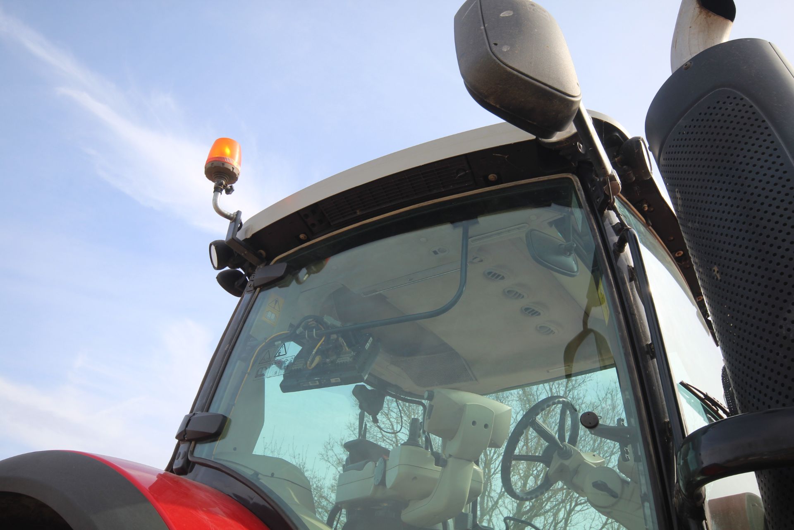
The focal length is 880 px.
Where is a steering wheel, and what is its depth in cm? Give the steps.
Pixel: (546, 437)
Opposite edges: (510, 495), (566, 399)
Size in the image = √((566 − 510)² + (495 − 399)²) = 111 px
Real size ≈ 37.4 cm
Depth = focal length × real size / size in the image = 880 × 37.4 / 111 = 296.5 cm
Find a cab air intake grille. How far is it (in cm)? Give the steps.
Pixel: (400, 190)
Opposite edges: (322, 212), (470, 171)
Size in the image = √((470 − 322)² + (212 − 171)²) = 154 px
Real size ≈ 63.3 cm
Depth = focal length × real size / size in the image = 880 × 63.3 / 154 = 361.7 cm
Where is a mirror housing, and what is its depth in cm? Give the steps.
Pixel: (552, 253)
Opposite edges: (526, 234), (578, 271)
Size in the image = √((578 − 526)² + (271 − 234)²) = 64 px
Real size ≈ 24.1 cm
Depth = focal length × real size / size in the image = 880 × 24.1 / 64 = 331.4 cm
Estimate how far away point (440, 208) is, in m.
3.62
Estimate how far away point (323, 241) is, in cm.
386.8
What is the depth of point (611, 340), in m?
2.98
